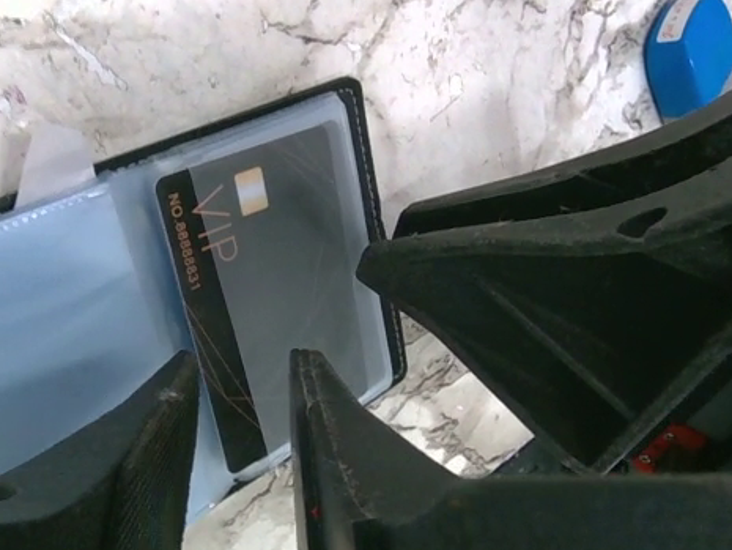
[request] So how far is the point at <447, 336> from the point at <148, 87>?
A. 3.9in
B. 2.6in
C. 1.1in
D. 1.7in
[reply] A.
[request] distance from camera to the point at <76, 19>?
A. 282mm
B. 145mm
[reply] B.
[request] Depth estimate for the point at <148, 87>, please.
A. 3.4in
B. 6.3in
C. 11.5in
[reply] B.
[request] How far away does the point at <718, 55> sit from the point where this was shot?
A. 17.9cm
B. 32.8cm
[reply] B.
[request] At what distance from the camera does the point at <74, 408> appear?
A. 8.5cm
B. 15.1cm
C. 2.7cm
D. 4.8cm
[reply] B.
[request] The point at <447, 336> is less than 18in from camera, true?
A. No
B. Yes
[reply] B.
